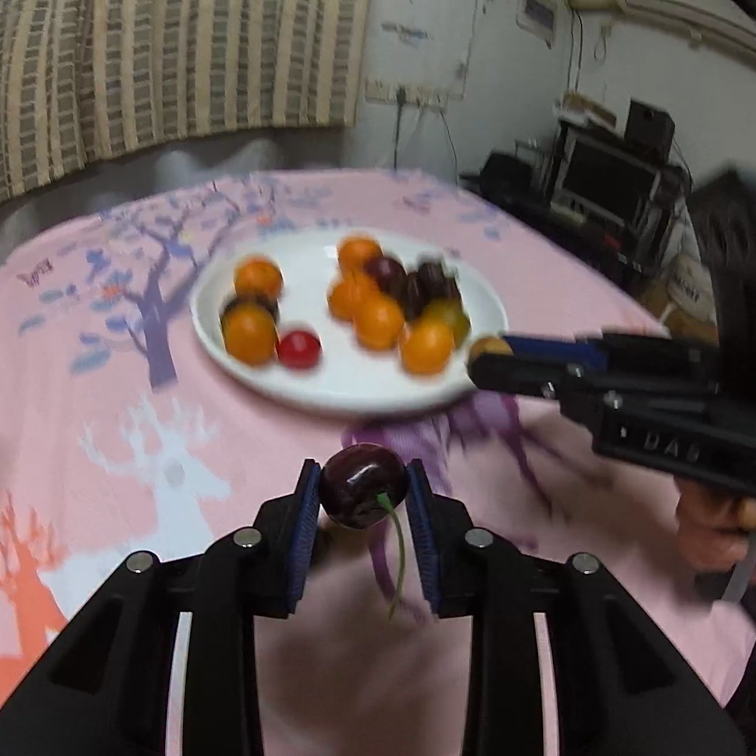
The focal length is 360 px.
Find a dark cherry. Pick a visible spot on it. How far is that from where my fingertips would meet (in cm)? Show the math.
Where the fingertips would meet: at (360, 476), depth ≈ 13.1 cm
Dark cherry: at (363, 485), depth ≈ 10.7 cm
Ahead = object depth - fingertip depth = 10.7 - 13.1 = -2.4 cm
Right of the fingertips ≈ 0.1 cm
Down from the fingertips ≈ -0.3 cm
Straight-line distance = sqrt(ahead^2 + right^2 + down^2) = sqrt((-2.4)^2 + 0.1^2 + (-0.3)^2) = 2.4 cm
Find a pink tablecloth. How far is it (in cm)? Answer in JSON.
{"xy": [75, 407], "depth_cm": 20.4}
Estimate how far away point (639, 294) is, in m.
0.98
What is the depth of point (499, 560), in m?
0.07
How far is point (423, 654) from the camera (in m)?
0.13
